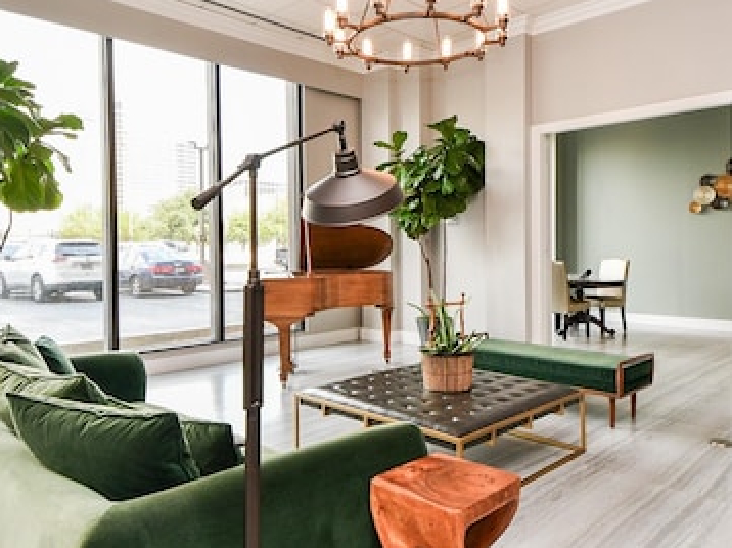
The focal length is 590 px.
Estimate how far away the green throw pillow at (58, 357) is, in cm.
240.3
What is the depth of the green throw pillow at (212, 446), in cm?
149.0
